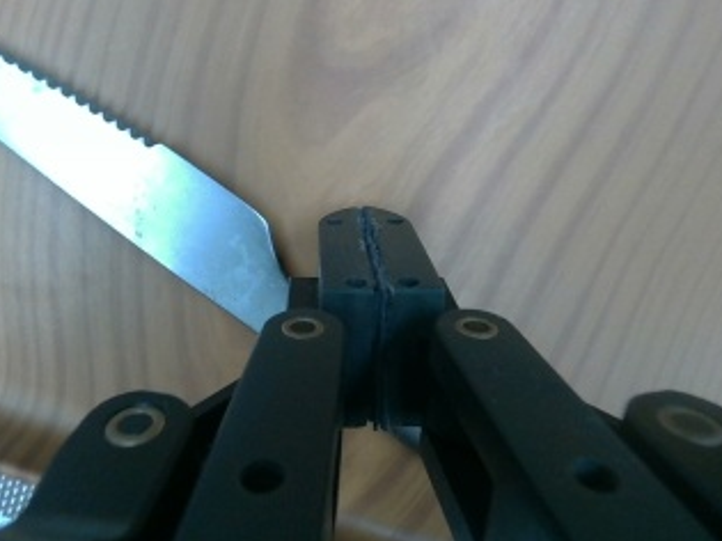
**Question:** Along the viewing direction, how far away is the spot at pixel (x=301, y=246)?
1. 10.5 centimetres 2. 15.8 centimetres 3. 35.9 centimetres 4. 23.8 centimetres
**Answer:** 1

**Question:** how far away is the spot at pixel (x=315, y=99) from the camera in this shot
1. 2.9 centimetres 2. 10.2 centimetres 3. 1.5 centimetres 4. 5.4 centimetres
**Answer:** 2

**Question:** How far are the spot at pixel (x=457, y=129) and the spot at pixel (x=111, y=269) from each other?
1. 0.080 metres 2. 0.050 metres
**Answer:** 1

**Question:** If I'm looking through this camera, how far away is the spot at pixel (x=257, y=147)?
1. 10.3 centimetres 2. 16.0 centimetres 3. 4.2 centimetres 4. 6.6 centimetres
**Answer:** 1

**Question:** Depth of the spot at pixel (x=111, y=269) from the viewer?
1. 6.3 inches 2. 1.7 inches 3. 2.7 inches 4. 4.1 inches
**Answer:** 4

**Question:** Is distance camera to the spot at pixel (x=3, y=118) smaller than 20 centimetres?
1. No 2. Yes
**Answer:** 2

